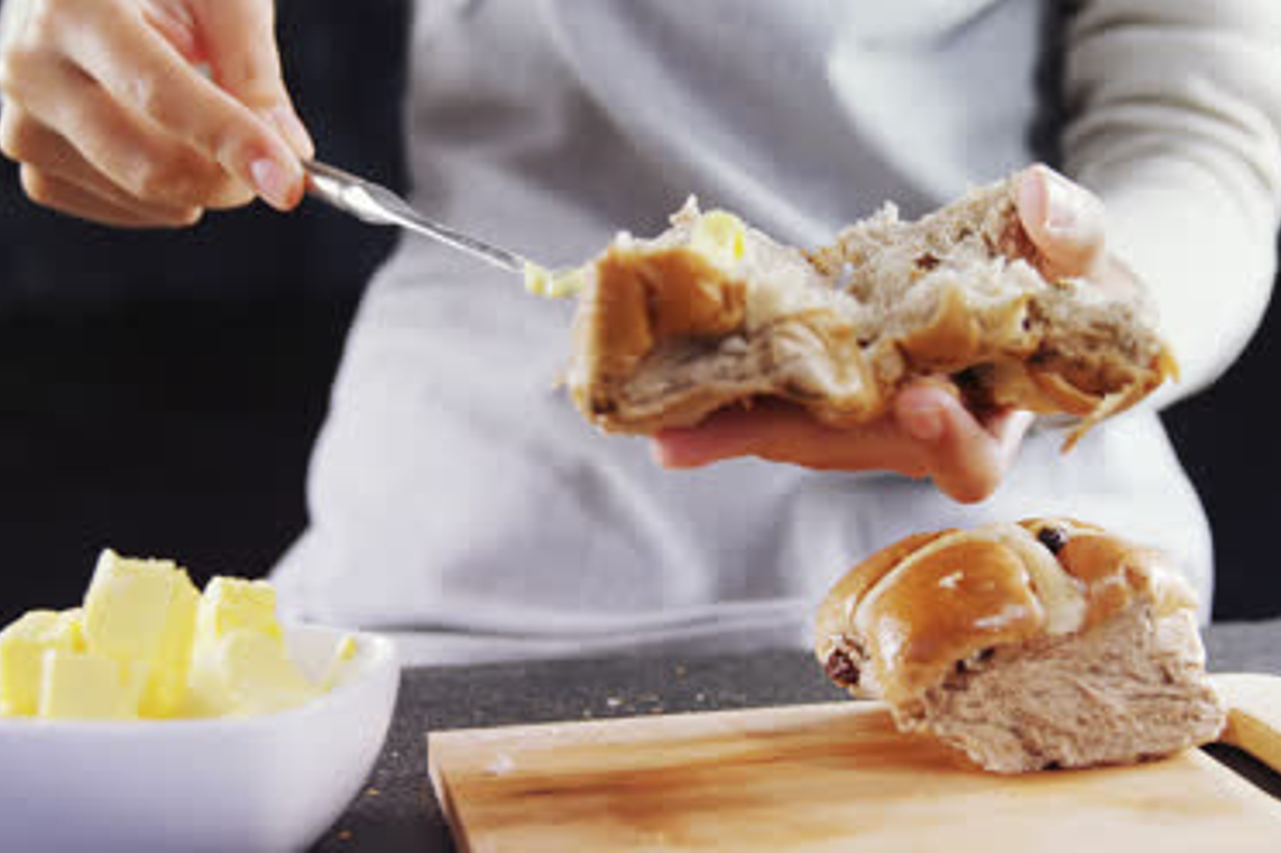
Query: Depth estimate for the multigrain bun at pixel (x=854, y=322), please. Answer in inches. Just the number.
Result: 25.4
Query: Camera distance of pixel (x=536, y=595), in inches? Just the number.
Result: 34.2
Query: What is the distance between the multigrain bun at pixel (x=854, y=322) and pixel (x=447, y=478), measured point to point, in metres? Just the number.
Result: 0.260
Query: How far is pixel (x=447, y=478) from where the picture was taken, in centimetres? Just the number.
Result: 87.0
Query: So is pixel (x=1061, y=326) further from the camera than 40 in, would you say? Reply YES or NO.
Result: NO
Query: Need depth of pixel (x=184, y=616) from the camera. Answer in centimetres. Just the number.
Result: 63.0
